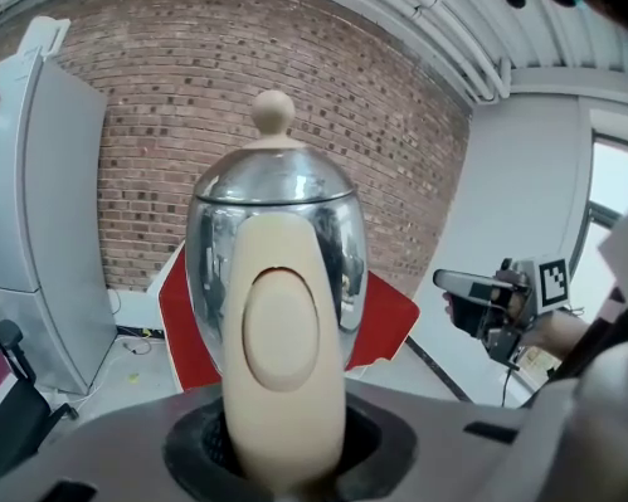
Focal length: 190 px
Query: please estimate depth for the surface at (112,310)
A: 781 mm B: 1504 mm
Result: A: 781 mm
Query: Distance of the surface at (426,368) from the lens?
A: 702 mm B: 1490 mm
Result: B: 1490 mm
Query: the camera and the surface at (190,146) more than 2000 mm apart?
A: No B: Yes
Result: A: No
Query: In this picture, how far from the camera is the surface at (410,379)?
A: 627 mm B: 1313 mm C: 299 mm D: 143 mm
Result: B: 1313 mm
Query: Could you estimate how far the surface at (137,337) is from the camera?
A: 864 mm B: 1630 mm
Result: A: 864 mm
Query: What's the length of the vector from the surface at (110,283) to the surface at (112,310)?
A: 183 mm B: 273 mm
Result: A: 183 mm
